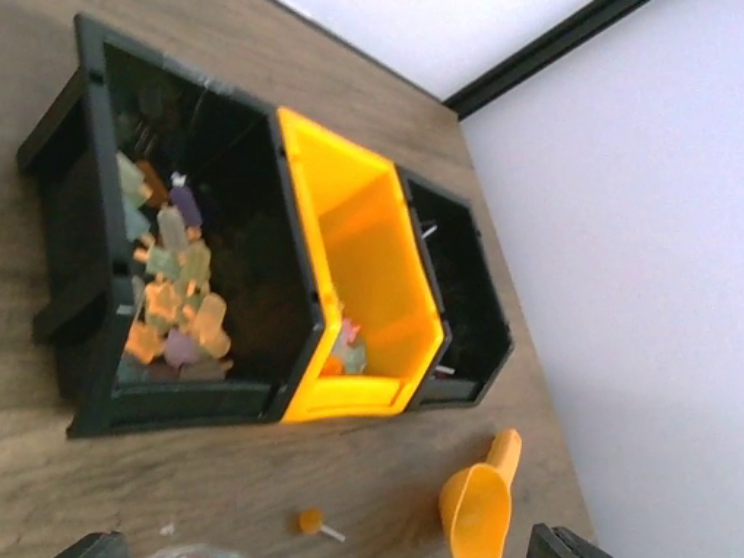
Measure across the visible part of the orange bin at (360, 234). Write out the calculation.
Real span ≈ 18.3 cm
Edges: (359, 147), (363, 414)
Span in the image = √((363 - 359)² + (414 - 147)²) = 267 px
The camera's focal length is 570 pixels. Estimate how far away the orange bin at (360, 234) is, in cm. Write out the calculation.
Depth = focal length × real span / span in the image = 570 × 18.3 / 267 = 39.1 cm
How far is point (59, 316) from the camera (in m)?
0.249
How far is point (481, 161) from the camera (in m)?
0.835
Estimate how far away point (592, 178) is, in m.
0.738
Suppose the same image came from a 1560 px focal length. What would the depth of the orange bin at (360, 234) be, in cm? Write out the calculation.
Depth = focal length × real span / span in the image = 1560 × 18.3 / 267 = 106.9 cm
